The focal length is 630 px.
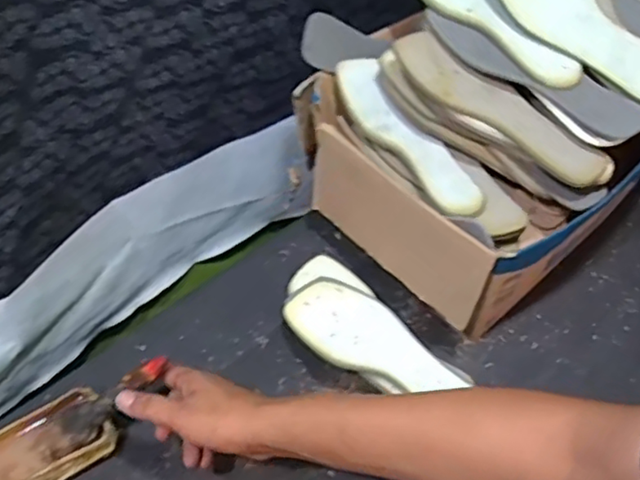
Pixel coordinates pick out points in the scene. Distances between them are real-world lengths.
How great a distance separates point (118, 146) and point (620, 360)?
0.66 m

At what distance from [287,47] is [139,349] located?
1.418ft

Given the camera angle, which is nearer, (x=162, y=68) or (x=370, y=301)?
(x=370, y=301)

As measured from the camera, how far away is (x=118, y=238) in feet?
3.07

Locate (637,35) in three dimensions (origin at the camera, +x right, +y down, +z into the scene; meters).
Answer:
(0.314, -0.203, 0.603)

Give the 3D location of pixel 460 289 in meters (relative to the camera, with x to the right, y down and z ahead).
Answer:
(0.139, 0.049, 0.608)

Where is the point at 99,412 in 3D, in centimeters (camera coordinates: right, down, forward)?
(-20.6, 16.3, 61.6)

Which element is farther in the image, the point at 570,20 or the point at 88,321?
the point at 88,321

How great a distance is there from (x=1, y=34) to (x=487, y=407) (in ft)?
1.84

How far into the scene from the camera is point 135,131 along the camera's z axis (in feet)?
2.70

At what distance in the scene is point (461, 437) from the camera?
0.44m

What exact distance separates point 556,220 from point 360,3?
0.43 metres

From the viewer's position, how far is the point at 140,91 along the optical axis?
2.577 feet

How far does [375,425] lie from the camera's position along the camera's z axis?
0.47 meters

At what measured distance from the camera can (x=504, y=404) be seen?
0.44 meters

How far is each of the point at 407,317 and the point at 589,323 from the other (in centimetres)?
21.4

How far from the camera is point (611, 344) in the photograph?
690mm

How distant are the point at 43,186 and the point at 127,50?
0.19 meters

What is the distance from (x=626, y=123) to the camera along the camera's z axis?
58.4 centimetres

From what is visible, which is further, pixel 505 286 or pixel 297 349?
pixel 297 349

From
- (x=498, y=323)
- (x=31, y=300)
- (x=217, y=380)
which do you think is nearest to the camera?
(x=217, y=380)

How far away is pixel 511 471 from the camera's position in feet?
1.38

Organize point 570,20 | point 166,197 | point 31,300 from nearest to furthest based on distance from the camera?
point 570,20, point 31,300, point 166,197
